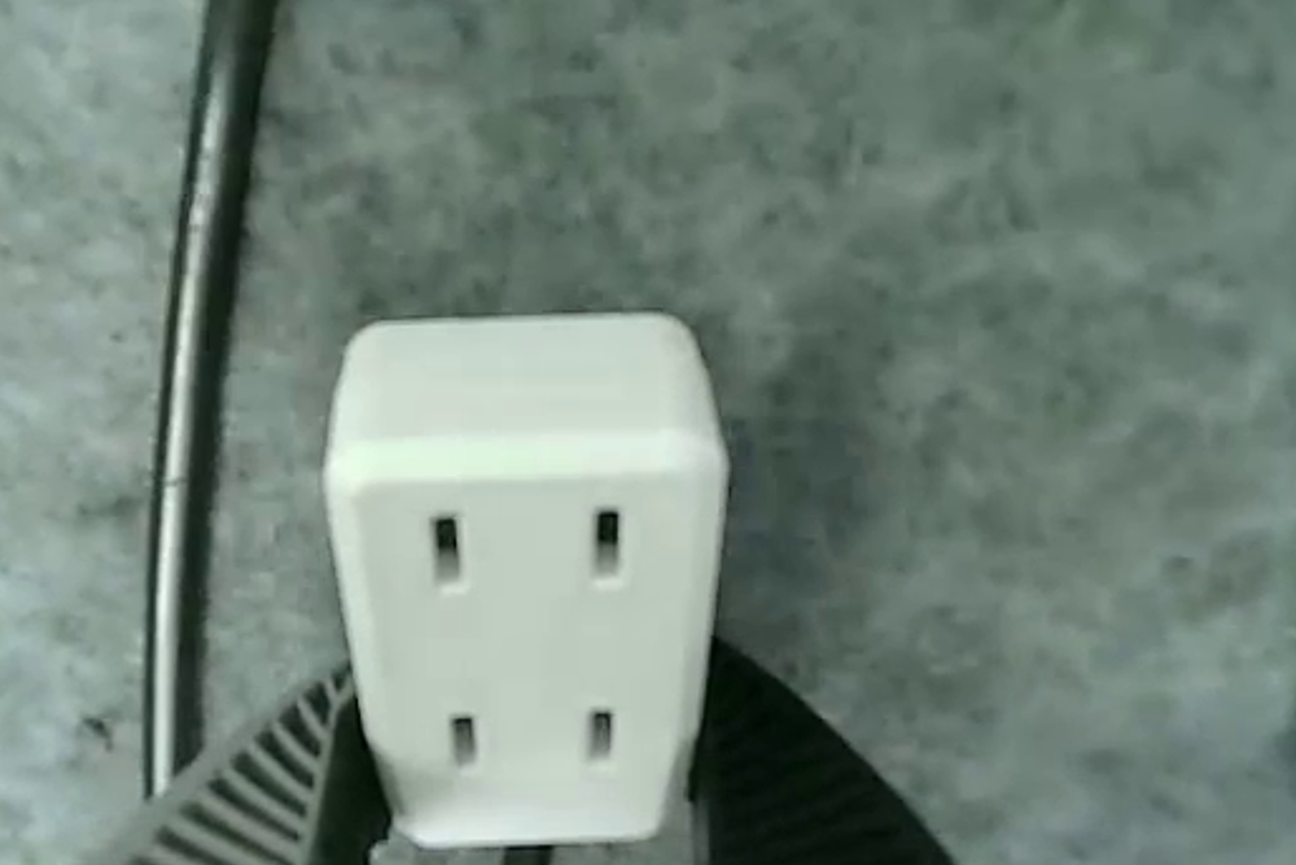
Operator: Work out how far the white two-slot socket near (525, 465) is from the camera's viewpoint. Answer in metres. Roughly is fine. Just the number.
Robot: 0.08
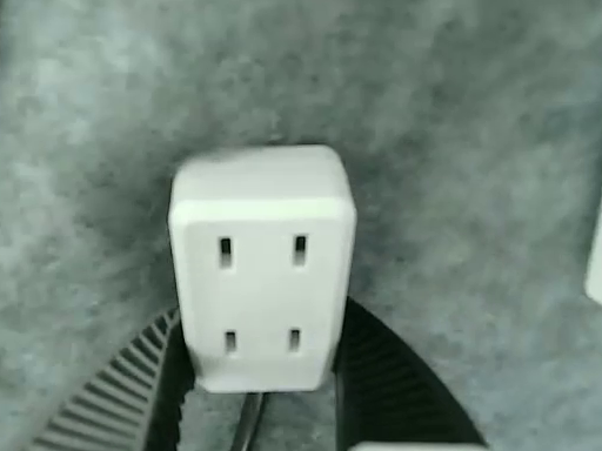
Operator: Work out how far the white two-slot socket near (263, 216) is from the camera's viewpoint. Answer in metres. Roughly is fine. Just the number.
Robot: 0.08
